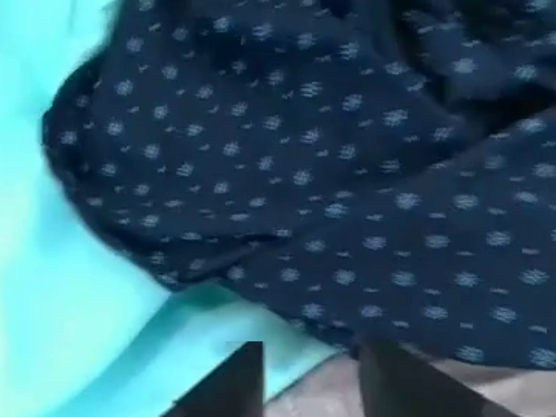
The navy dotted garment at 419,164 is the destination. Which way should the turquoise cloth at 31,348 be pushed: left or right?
right
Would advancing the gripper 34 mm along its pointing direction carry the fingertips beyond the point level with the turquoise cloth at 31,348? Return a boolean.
false
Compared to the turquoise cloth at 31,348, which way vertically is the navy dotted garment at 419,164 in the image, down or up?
up
